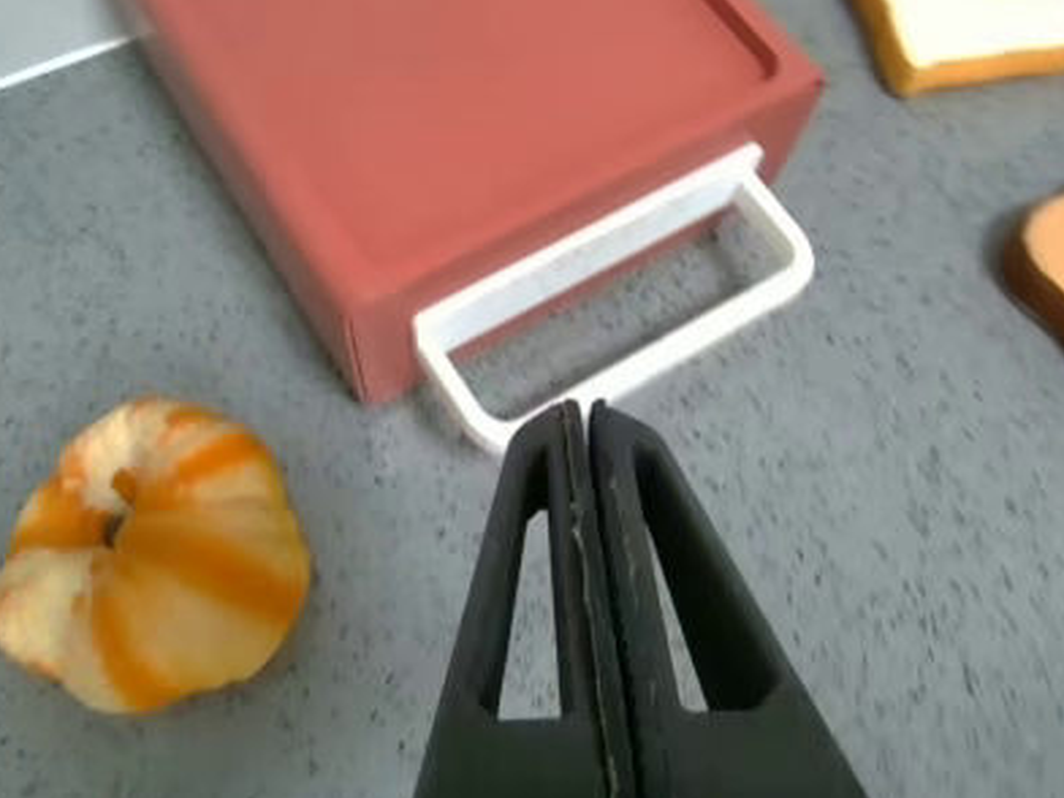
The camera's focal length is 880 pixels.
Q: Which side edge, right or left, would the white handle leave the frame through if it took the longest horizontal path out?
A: left
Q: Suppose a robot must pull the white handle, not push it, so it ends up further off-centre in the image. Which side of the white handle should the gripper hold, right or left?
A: right
